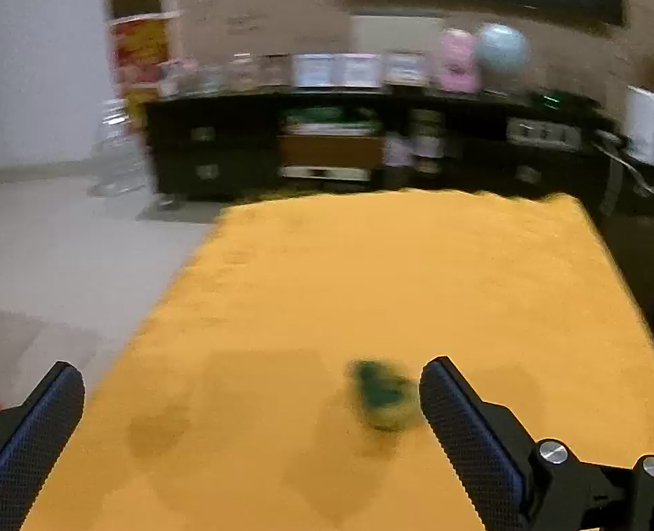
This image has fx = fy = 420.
closest to cam between the green scrap seen at <382, 394> and the yellow bench seen at <322, 280>? Format: JSON
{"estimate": "green scrap"}
closest to cam between the spot at pixel <470, 206> and the spot at pixel <409, 291>? Format: JSON
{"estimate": "spot at pixel <409, 291>"}
closest to cam between the spot at pixel <112, 267> and the spot at pixel <356, 151>? Format: JSON
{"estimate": "spot at pixel <112, 267>"}
